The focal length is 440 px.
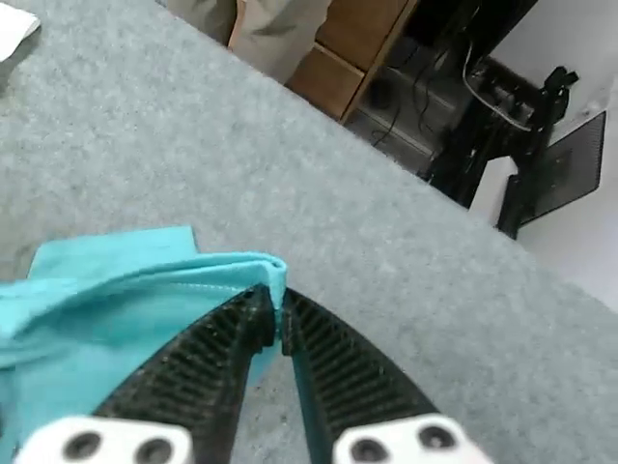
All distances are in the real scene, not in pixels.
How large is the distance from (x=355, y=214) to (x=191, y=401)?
12.86 inches

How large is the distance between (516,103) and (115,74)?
1270 millimetres

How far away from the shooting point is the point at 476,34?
1286mm

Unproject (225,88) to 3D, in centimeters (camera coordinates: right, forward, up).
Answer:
(-7.4, 41.5, 13.0)

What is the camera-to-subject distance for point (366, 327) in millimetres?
368

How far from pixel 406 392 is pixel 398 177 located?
1.159 feet

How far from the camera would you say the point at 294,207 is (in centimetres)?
38.9

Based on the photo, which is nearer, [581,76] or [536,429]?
[536,429]

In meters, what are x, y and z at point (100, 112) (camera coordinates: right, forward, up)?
(-0.173, 0.377, 0.097)

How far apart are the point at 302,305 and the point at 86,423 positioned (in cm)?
6.2

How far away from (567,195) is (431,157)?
40.9 centimetres

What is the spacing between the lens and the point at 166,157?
1.235ft

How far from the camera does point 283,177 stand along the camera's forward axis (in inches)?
15.60

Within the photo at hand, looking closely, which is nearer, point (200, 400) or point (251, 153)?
point (200, 400)

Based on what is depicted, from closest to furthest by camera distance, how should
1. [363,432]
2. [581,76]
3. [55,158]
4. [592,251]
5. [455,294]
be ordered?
[363,432]
[55,158]
[455,294]
[592,251]
[581,76]

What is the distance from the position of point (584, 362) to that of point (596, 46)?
107.4 cm

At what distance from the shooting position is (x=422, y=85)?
4.541ft

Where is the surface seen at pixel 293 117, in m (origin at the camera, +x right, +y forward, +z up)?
(-0.010, 0.421, 0.105)

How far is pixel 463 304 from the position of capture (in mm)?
397

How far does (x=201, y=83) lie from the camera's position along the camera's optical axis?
1.349ft

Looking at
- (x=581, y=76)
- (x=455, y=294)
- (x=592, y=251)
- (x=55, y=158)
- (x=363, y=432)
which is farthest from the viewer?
(x=581, y=76)

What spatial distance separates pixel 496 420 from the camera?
14.54 inches

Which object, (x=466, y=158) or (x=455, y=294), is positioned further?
(x=466, y=158)
